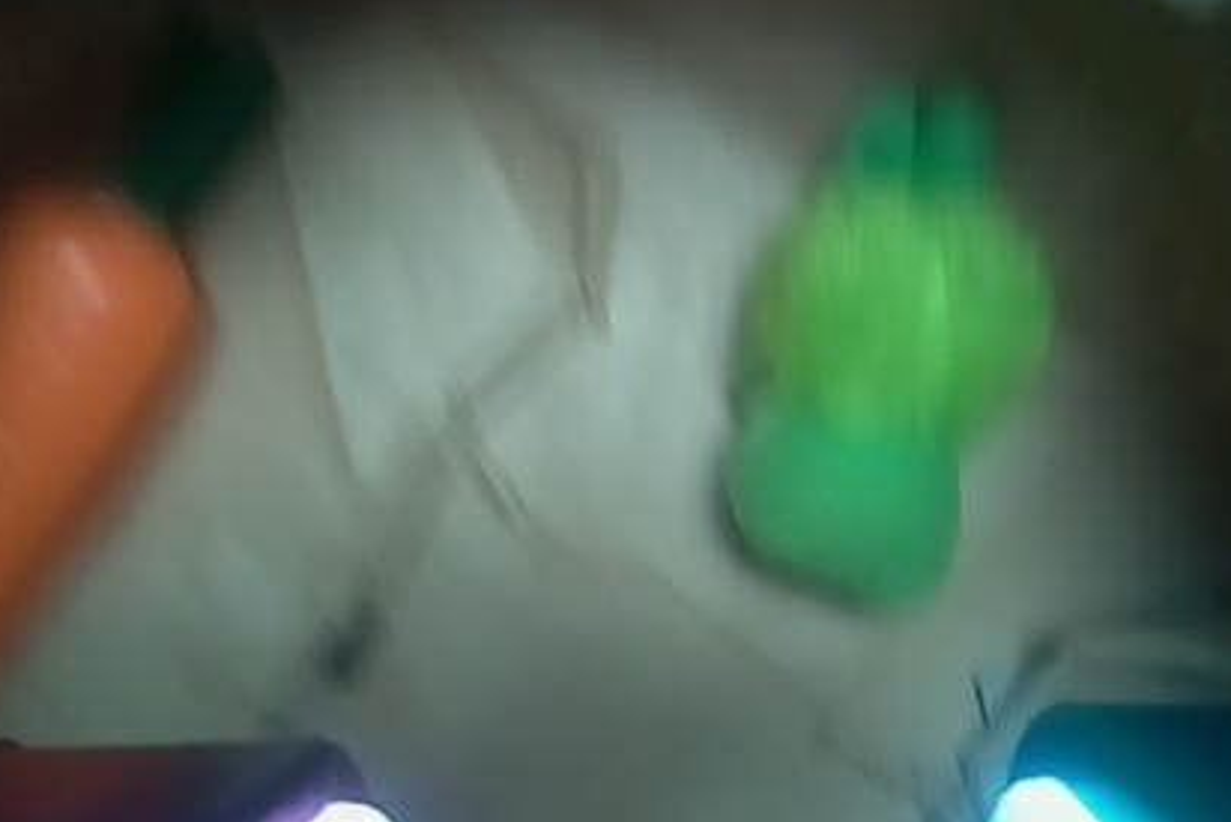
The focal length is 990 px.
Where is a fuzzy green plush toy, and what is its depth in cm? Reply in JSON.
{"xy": [906, 306], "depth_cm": 13.3}
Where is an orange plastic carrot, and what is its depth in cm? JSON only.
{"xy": [76, 321], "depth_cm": 14.2}
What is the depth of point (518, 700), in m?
0.17
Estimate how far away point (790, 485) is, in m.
0.15
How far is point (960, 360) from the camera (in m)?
0.14
